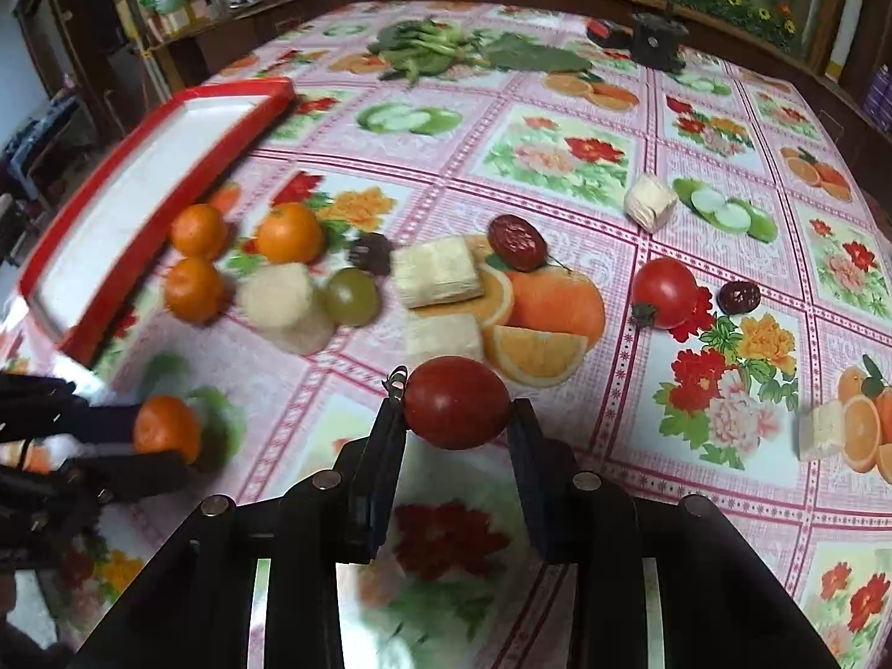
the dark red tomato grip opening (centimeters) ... 3
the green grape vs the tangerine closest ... tangerine
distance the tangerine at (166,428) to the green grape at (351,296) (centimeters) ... 10
